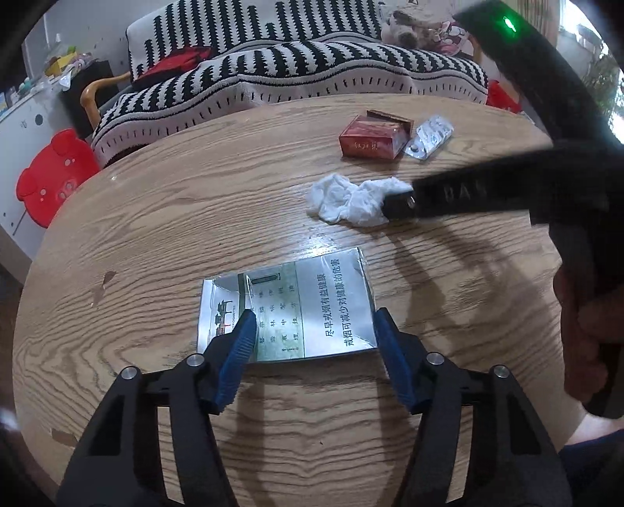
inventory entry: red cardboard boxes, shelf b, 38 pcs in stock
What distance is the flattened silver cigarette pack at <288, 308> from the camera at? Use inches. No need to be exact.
5
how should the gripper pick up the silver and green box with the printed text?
close on its two ends gently so the thin cardboard doesn't get crushed.
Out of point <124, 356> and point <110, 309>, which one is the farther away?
point <110, 309>
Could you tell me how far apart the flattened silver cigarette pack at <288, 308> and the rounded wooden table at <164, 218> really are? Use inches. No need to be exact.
7
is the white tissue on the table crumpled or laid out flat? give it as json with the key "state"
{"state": "crumpled"}
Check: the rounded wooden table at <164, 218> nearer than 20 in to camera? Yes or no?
yes
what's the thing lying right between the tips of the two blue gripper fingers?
a cigarette pack
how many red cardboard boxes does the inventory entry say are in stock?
the entry says there are 38 pcs in stock.
